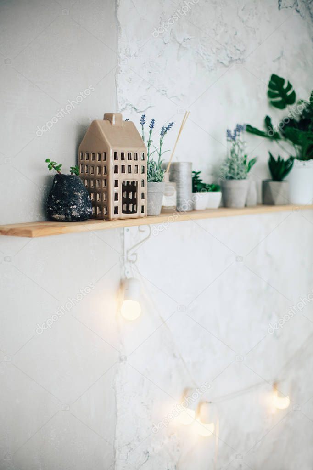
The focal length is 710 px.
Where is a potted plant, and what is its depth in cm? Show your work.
Pixel: (154, 167)
Endpoints: (153, 119), (155, 215)
Apparent span = √((155 − 153)² + (215 − 119)²) = 96 px
True span ≈ 20.2 cm
Distance = focal length × true span ÷ apparent span = 710 × 20.2 ÷ 96 = 149.4 cm
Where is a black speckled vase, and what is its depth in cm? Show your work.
Pixel: (68, 200)
Endpoints: (60, 174), (75, 221)
Apparent span = √((75 − 60)² + (221 − 174)²) = 49 px
True span ≈ 9.3 cm
Distance = focal length × true span ÷ apparent span = 710 × 9.3 ÷ 49 = 134.8 cm
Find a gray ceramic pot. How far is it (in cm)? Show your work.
Pixel: (155, 197)
Endpoints: (153, 215), (157, 183)
Apparent span = √((157 − 153)² + (215 − 183)²) = 32 px
True span ≈ 6.7 cm
Distance = focal length × true span ÷ apparent span = 710 × 6.7 ÷ 32 = 148.7 cm
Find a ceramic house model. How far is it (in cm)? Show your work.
Pixel: (114, 168)
Endpoints: (106, 114), (121, 218)
Apparent span = √((121 − 106)² + (218 − 114)²) = 105 px
True span ≈ 20.7 cm
Distance = focal length × true span ÷ apparent span = 710 × 20.7 ÷ 105 = 140.0 cm
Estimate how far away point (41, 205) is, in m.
1.396
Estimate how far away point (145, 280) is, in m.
1.639
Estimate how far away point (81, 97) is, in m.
1.458
